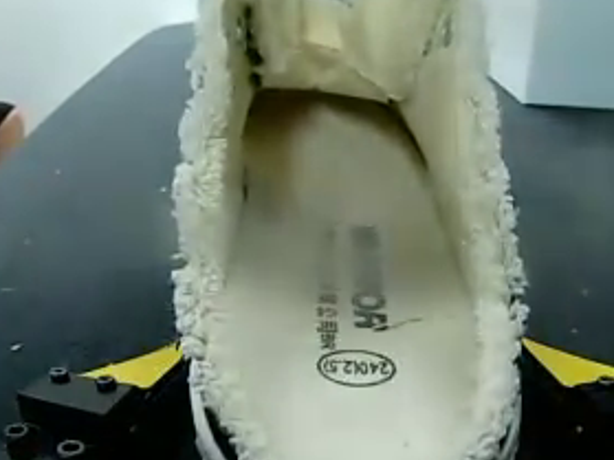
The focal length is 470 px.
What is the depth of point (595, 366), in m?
0.085
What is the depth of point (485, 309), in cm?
8.7
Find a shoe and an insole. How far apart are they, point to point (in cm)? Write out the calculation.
Shoe: at (351, 278), depth ≈ 12.7 cm
Insole: at (346, 324), depth ≈ 11.2 cm
Offset in the image plane ≈ 0.9 cm
Depth offset = 12.7 - 11.2 = 1.5 cm
Total distance = √(offset in the image plane² + depth offset²) = √(0.9² + 1.5²) = 1.7 cm
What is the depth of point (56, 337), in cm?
12.7
